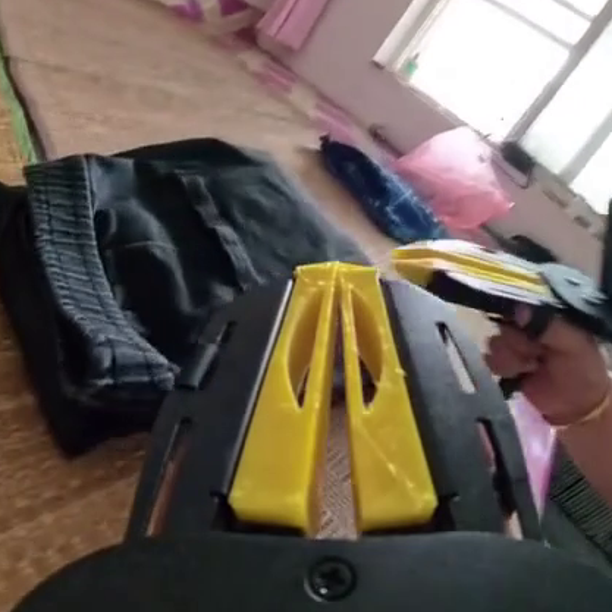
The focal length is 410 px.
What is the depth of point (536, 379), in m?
0.28
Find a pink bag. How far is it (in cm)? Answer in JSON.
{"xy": [454, 173], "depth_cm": 124.6}
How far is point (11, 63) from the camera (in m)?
0.46
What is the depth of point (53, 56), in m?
0.58
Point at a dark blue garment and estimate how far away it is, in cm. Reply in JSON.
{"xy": [385, 198], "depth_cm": 88.7}
